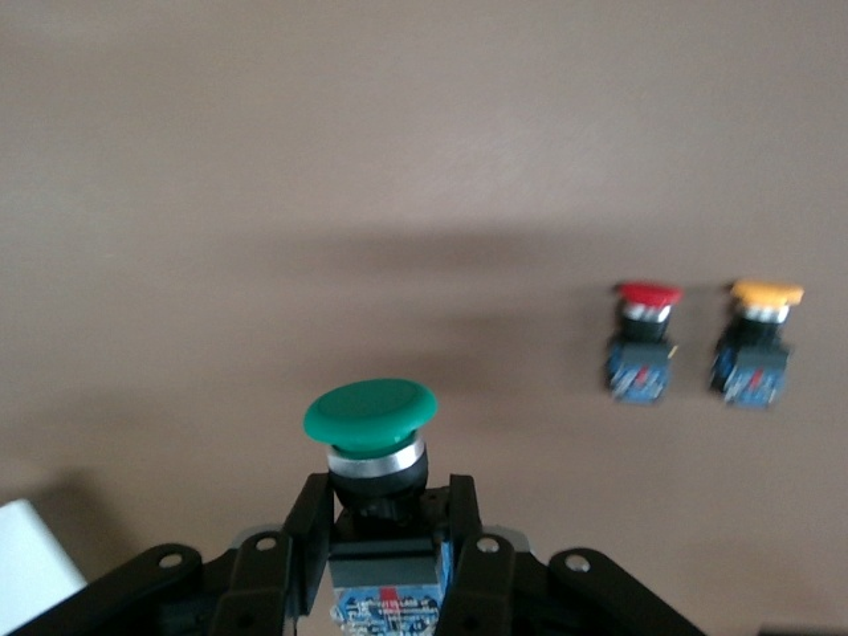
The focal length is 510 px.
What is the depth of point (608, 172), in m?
0.34
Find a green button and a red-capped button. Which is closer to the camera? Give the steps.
Green button: pixel (369, 416), depth ≈ 14.5 cm
Red-capped button: pixel (652, 294), depth ≈ 33.1 cm
Comparison: 14.5 < 33.1
Answer: green button
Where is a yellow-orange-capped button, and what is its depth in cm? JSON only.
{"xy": [766, 294], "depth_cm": 32.7}
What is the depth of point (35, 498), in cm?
44.6
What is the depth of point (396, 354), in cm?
38.2
